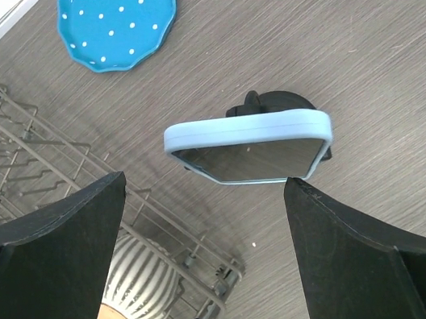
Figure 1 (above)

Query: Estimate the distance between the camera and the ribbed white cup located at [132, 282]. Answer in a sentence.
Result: The ribbed white cup located at [132, 282] sits about 30.3 centimeters away.
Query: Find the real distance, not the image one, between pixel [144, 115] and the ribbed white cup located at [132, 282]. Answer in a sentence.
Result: That's roughly 23.3 centimeters.
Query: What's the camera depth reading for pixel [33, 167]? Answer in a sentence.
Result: That's 50.4 centimeters.
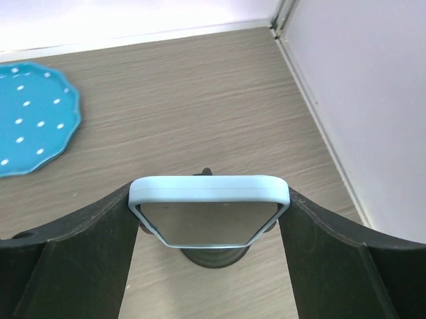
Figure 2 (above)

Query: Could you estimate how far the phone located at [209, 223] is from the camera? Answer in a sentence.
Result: It's 14.7 centimeters away.
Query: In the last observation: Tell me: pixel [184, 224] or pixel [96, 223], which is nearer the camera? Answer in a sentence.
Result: I'd say pixel [96, 223].
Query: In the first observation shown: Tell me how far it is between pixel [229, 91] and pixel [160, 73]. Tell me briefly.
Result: About 10.5 centimeters.
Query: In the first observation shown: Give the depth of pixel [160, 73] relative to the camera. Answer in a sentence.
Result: I'd say 44.3 centimeters.
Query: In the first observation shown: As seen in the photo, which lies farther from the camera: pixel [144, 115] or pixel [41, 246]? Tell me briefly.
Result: pixel [144, 115]
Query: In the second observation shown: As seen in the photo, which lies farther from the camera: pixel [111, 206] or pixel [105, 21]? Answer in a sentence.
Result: Pixel [105, 21] is farther.
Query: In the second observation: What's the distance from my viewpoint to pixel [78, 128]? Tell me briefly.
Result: Roughly 41.8 centimeters from the viewpoint.
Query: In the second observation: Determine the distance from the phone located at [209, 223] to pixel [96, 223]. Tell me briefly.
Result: About 7.0 centimeters.
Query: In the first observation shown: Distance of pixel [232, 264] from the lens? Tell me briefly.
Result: About 40.9 centimeters.
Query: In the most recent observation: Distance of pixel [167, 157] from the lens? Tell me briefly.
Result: Approximately 42.1 centimeters.
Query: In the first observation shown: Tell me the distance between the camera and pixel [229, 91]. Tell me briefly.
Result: Somewhere near 41.5 centimeters.
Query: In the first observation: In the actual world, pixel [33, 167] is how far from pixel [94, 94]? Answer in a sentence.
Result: They're about 15.9 centimeters apart.
